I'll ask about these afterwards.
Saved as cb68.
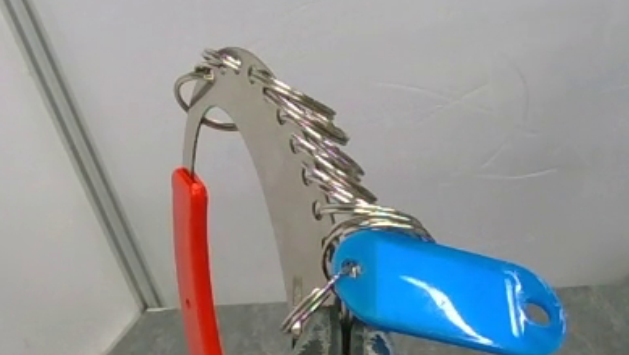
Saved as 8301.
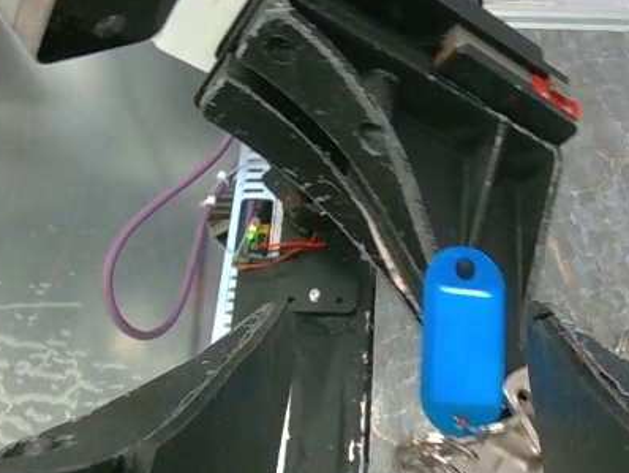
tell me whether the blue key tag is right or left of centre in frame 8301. right
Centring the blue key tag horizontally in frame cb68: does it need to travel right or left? left
